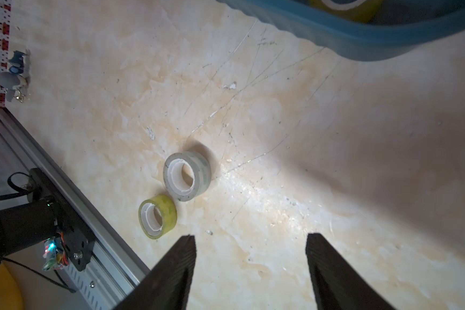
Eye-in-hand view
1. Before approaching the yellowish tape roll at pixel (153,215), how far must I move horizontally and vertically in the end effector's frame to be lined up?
115 mm left; 78 mm down
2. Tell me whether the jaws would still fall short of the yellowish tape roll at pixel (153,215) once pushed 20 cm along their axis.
no
